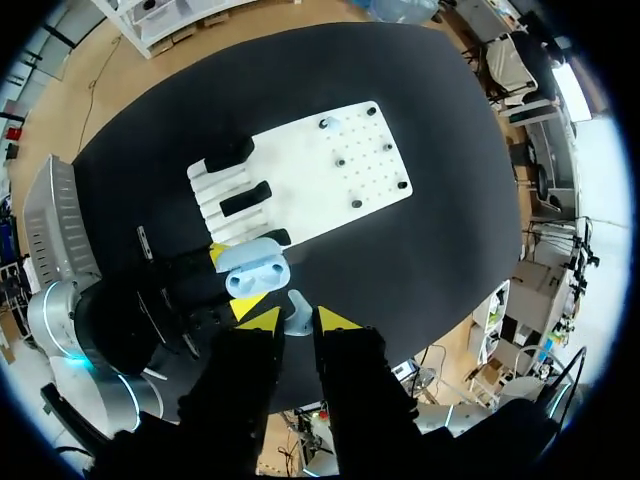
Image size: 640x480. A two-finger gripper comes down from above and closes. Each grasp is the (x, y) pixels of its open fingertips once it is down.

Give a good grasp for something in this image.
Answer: [[316, 118], [340, 134]]

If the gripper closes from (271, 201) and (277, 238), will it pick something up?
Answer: No

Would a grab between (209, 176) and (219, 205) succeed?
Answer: No

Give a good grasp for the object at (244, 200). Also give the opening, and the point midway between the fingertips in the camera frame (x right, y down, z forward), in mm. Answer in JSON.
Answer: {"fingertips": [[241, 184], [253, 214]], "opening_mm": 42, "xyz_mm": [-75, -42, 256]}

